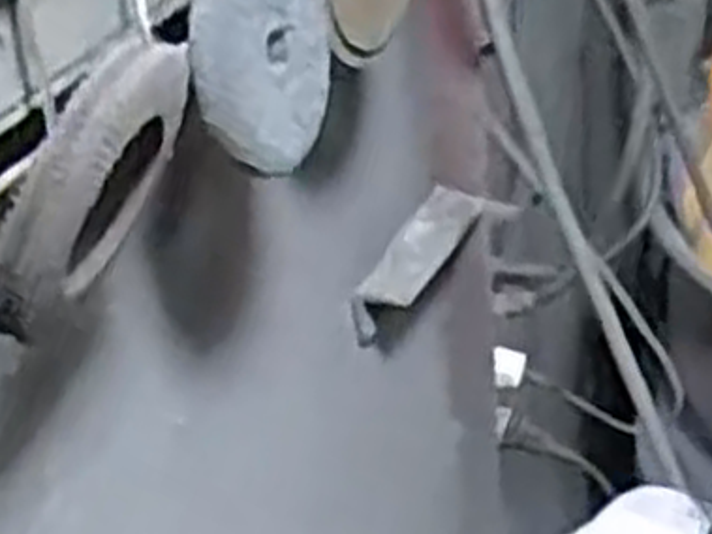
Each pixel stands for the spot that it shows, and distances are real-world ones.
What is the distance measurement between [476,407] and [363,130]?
0.25m

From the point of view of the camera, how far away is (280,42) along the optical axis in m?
0.52

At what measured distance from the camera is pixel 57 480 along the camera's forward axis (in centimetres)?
55.1

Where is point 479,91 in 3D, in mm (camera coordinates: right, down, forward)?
(70, -98, 815)

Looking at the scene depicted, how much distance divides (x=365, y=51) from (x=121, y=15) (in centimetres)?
15.3

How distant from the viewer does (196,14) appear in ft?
1.60

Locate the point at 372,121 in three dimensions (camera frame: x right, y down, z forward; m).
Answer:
(0.009, -0.075, 0.755)

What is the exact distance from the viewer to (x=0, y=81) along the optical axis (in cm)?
42.4

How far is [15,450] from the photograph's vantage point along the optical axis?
522 millimetres

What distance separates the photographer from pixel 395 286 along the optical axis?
0.76m

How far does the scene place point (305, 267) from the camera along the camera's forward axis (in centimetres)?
72.6

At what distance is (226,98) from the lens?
49.3cm

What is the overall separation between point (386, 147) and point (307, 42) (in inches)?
9.66

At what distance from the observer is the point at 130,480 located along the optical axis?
59.6cm

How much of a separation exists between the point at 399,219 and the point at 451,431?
6.65 inches

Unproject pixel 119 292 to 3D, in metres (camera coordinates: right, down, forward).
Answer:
(-0.090, 0.010, 0.563)
